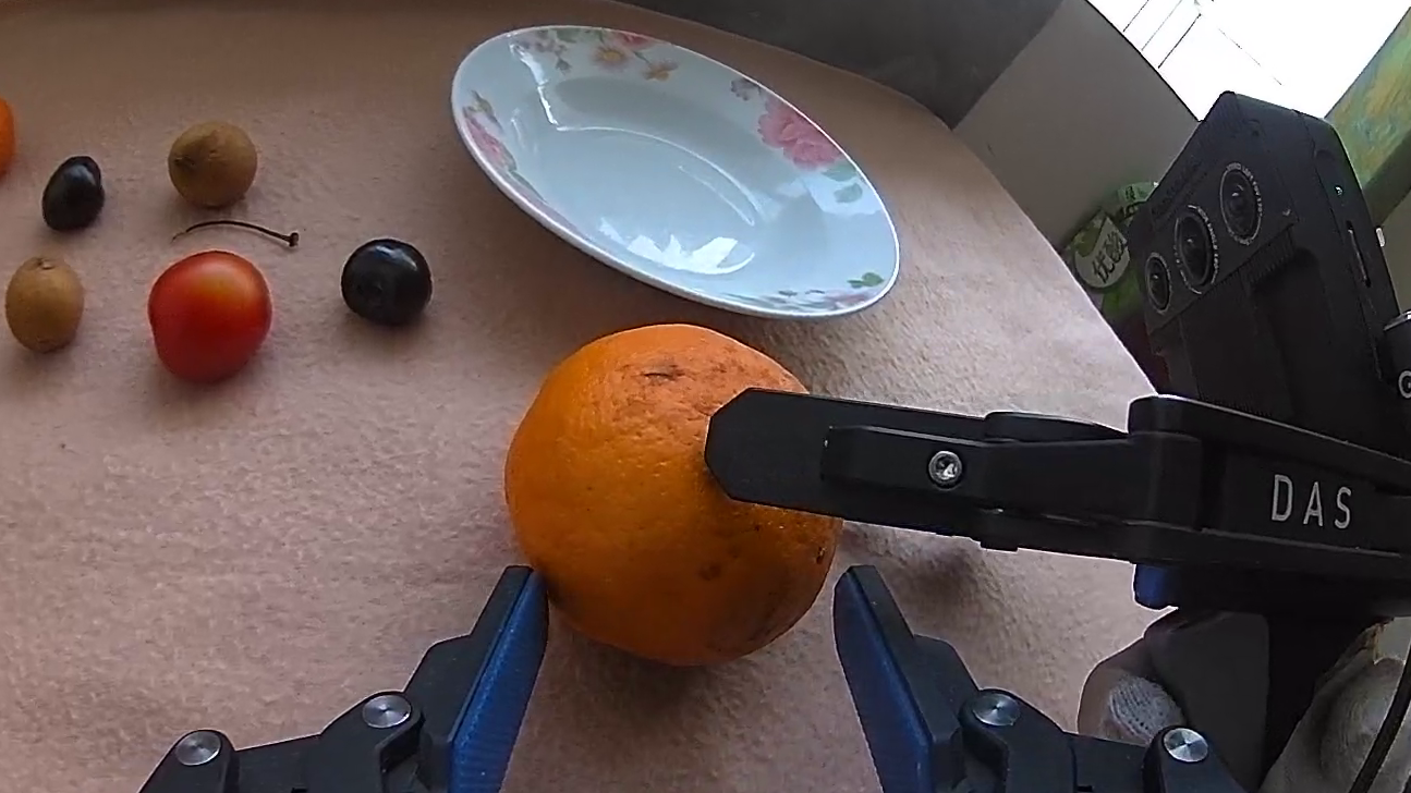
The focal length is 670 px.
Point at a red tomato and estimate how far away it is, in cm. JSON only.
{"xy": [205, 301], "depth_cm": 12.3}
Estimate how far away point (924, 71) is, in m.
0.452
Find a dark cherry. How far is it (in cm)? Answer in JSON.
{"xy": [387, 281], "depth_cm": 15.9}
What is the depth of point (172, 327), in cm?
11.9
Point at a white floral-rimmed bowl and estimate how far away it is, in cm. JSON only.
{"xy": [641, 148], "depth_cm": 26.4}
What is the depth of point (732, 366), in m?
0.128
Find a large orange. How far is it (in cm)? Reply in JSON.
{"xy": [659, 566], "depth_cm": 11.0}
